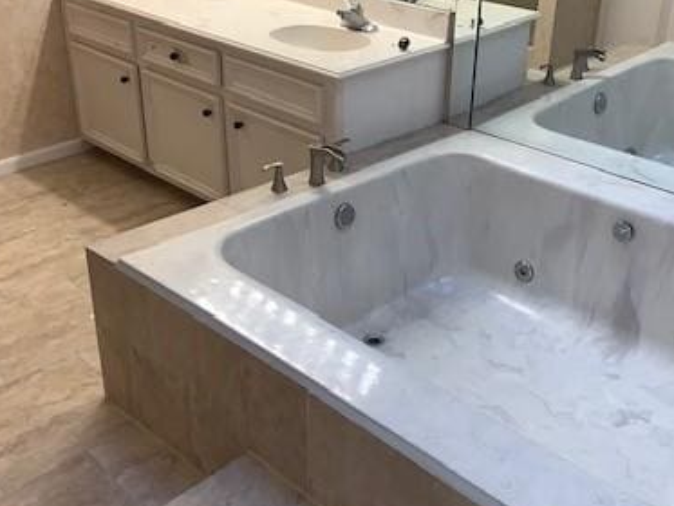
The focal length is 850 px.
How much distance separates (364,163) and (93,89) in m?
1.70

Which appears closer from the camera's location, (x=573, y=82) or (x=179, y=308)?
(x=179, y=308)

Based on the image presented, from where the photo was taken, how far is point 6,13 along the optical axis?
3.55 metres

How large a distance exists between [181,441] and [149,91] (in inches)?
69.2

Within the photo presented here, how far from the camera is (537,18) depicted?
298 cm

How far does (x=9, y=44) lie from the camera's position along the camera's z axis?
3616 millimetres

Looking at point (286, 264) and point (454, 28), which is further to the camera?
point (454, 28)

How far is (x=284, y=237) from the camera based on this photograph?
89.6 inches

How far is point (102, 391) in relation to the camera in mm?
2430

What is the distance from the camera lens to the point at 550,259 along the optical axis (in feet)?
8.36

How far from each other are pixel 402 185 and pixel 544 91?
0.77 meters

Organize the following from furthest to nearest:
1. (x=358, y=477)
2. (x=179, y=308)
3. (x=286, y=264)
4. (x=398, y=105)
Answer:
(x=398, y=105), (x=286, y=264), (x=179, y=308), (x=358, y=477)

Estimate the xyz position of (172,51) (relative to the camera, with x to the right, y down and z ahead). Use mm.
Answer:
(-625, -767, 3253)

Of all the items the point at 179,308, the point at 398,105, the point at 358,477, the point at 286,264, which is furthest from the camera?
the point at 398,105

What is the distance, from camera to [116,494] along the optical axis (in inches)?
81.9

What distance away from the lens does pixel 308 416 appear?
168 centimetres

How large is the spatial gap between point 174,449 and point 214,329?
51cm

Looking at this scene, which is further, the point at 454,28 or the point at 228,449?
the point at 454,28

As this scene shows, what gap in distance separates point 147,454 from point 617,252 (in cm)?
139

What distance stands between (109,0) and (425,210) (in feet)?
5.58

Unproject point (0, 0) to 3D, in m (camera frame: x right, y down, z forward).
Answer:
(-1.38, -1.03, 3.52)

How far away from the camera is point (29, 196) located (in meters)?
3.61

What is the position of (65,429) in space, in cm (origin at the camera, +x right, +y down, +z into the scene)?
(-72, 47, 229)
